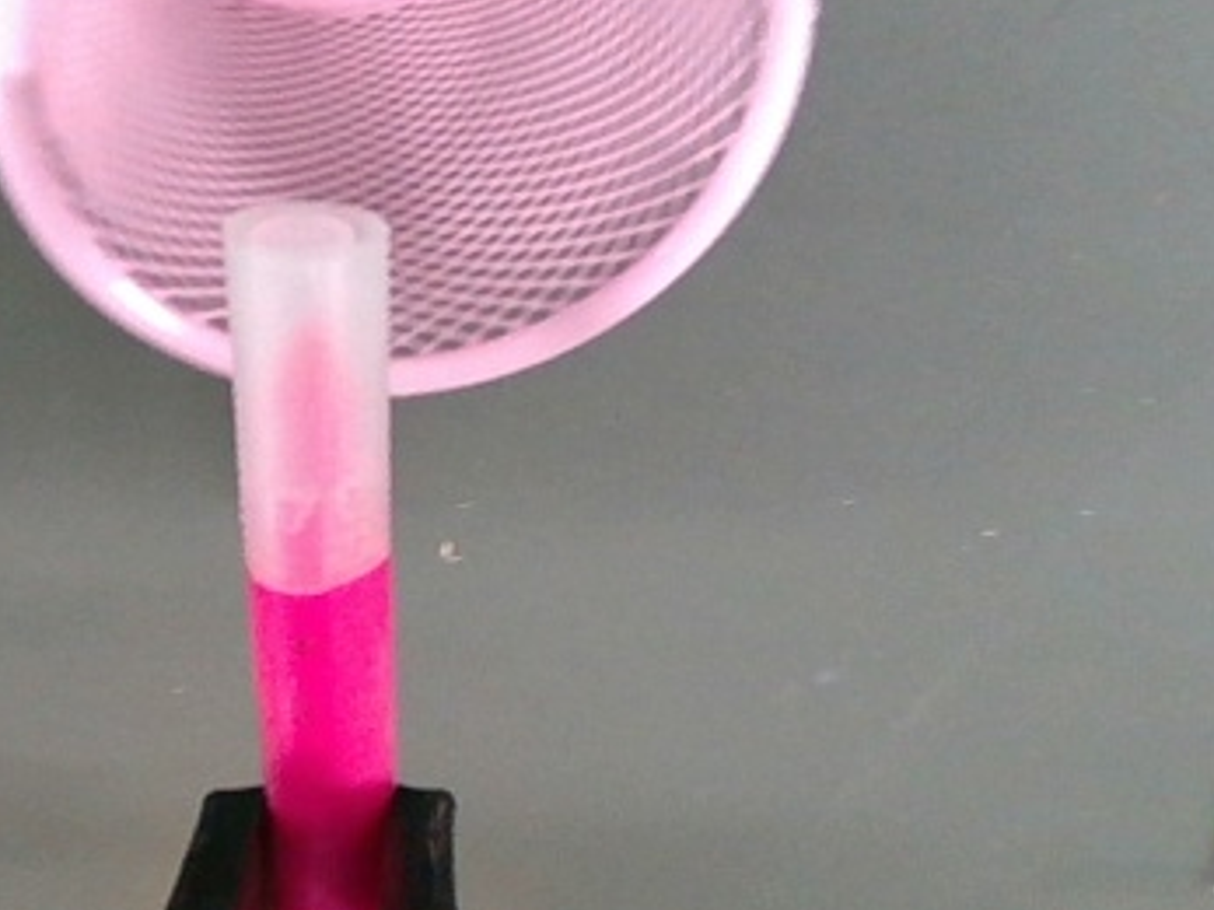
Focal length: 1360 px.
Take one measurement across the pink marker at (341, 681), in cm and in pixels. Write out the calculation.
Actual size ~ 1.4 cm
Edges: (257, 683), (393, 680)
Size in pixels = sqrt((393 - 257)**2 + (683 - 680)**2) = 136 px
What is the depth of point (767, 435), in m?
0.341
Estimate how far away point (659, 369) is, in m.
0.320
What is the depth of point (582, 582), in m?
0.372
